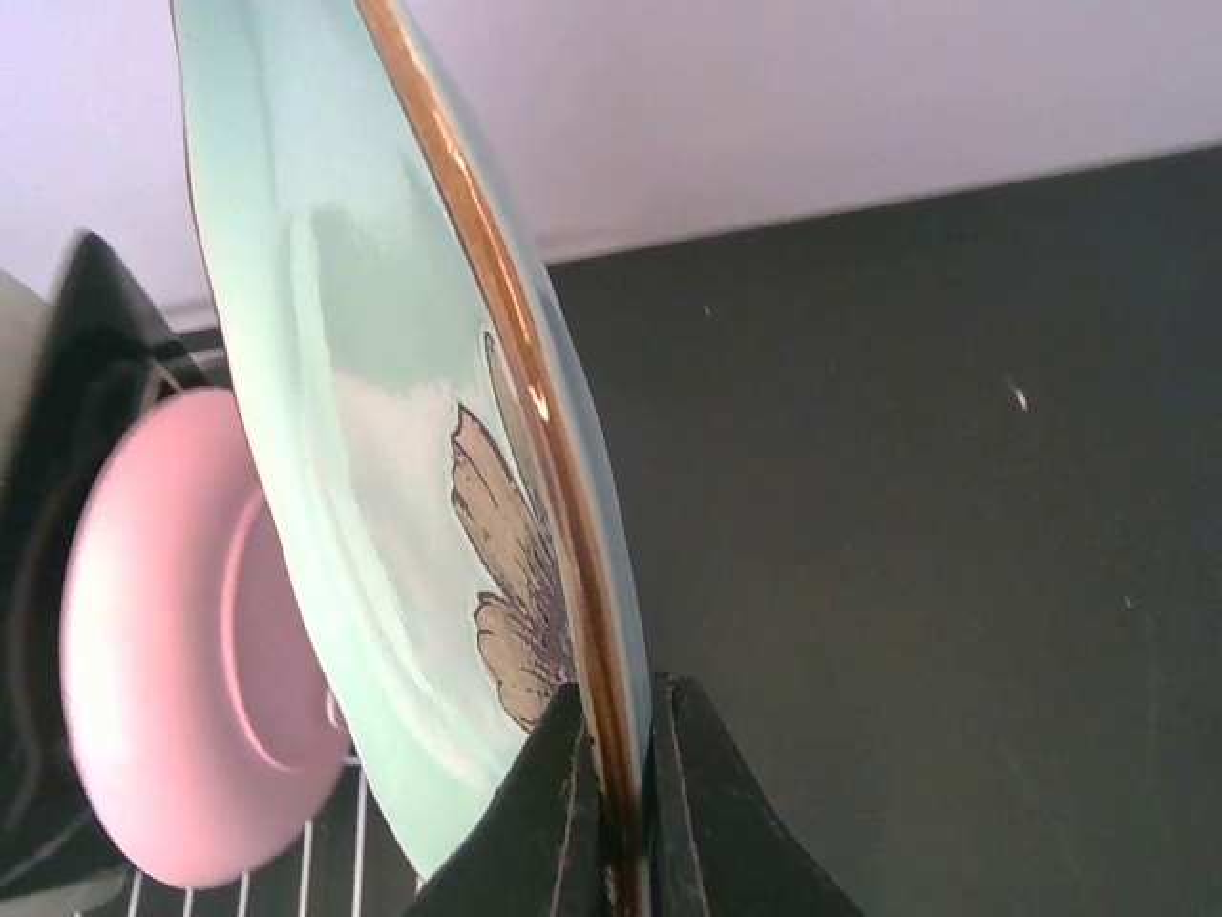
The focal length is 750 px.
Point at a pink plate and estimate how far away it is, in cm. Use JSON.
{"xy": [210, 749], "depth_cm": 24.9}
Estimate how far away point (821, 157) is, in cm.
42.1
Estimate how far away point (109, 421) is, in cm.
26.6
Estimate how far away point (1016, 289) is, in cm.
41.4
